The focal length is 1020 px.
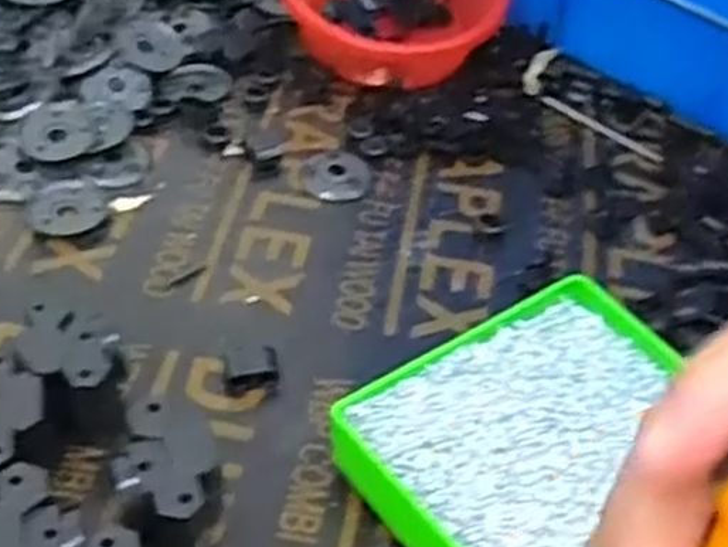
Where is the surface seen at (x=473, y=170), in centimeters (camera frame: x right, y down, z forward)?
(6.5, -6.1, 60.6)

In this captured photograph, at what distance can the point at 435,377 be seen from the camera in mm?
443

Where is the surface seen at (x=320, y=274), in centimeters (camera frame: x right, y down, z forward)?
(-2.3, 0.0, 53.1)

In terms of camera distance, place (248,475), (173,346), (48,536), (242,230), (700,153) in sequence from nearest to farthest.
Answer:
1. (48,536)
2. (248,475)
3. (173,346)
4. (242,230)
5. (700,153)

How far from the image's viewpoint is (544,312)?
1.575ft

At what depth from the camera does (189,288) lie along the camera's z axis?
20.27 inches

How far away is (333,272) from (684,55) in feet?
0.890

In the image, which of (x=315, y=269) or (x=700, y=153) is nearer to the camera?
(x=315, y=269)

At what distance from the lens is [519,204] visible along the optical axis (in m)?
0.582

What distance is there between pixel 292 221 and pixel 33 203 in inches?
5.46

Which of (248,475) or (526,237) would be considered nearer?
(248,475)

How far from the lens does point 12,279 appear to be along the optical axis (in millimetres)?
513

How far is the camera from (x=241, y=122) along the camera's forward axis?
24.12 inches

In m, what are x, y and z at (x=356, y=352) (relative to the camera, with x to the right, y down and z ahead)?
(-0.004, 0.038, 0.498)

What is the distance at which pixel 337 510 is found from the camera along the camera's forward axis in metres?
0.431

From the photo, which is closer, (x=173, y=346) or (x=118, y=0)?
(x=173, y=346)

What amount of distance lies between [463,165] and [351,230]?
3.63 inches

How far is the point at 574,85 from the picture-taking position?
656 mm

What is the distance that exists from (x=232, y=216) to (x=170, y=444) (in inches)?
7.23

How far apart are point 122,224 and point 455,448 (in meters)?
0.233

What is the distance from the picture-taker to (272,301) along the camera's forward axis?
517mm

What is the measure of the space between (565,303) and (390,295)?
92 millimetres

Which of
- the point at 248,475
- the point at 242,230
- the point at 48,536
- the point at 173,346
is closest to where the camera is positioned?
the point at 48,536
